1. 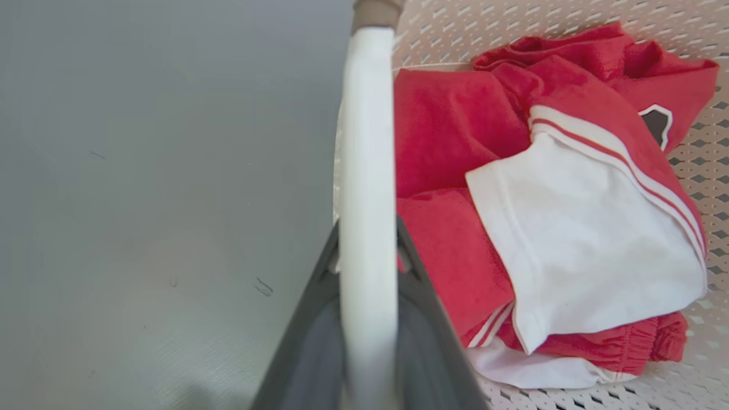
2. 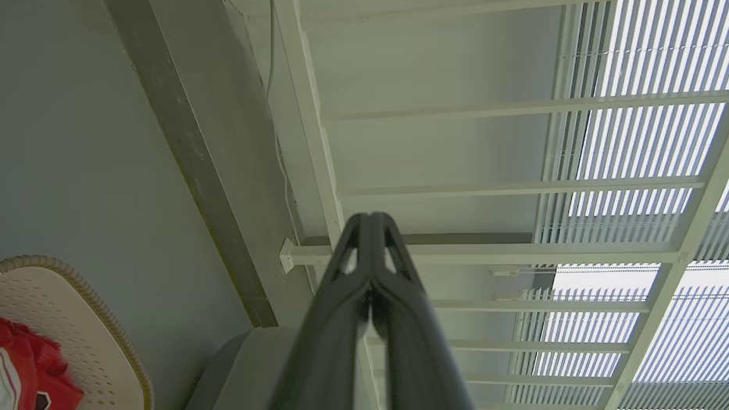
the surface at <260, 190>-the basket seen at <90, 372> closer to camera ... basket seen at <90, 372>
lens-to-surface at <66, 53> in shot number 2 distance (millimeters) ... 489
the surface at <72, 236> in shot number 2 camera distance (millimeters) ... 494
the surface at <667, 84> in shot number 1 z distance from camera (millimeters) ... 200
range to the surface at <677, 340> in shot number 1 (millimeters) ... 210
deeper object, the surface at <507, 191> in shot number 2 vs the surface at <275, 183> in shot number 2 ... surface at <275, 183> in shot number 2
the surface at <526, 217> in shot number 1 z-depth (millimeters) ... 170
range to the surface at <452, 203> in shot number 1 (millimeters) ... 171
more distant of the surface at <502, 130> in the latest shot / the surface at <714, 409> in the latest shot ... surface at <714, 409> in the latest shot
